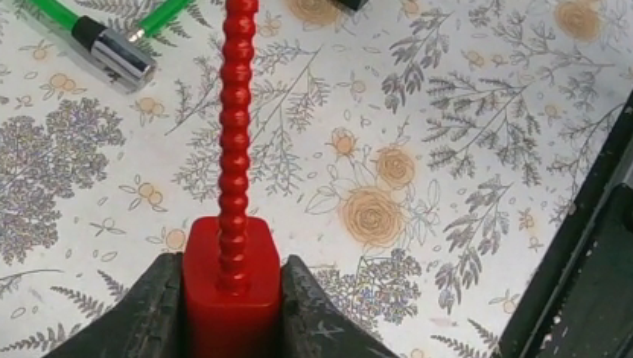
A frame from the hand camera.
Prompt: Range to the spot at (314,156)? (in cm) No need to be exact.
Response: 44 centimetres.

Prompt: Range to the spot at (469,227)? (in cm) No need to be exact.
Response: 45 centimetres.

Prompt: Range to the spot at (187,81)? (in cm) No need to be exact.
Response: 44 centimetres.

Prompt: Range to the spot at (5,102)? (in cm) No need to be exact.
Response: 40 centimetres.

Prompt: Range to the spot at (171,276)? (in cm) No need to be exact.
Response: 12 centimetres.

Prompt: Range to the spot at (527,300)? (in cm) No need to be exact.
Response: 44 centimetres.

